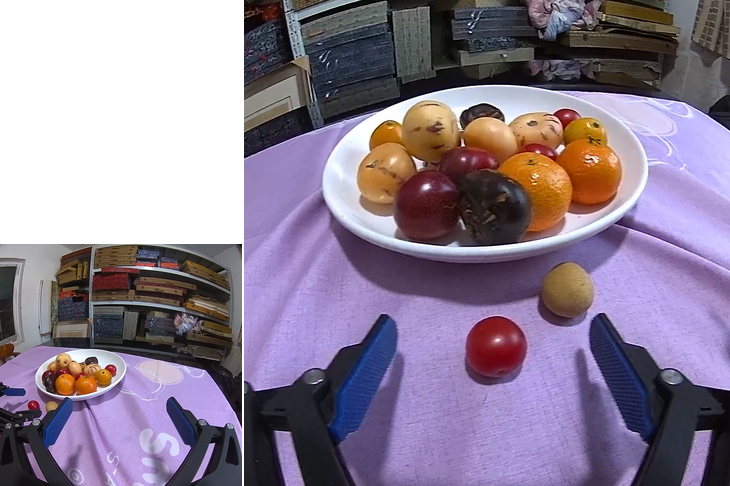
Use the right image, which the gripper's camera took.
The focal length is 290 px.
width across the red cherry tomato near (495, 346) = 26 mm
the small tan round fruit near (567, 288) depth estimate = 134 mm
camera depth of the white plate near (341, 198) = 181 mm
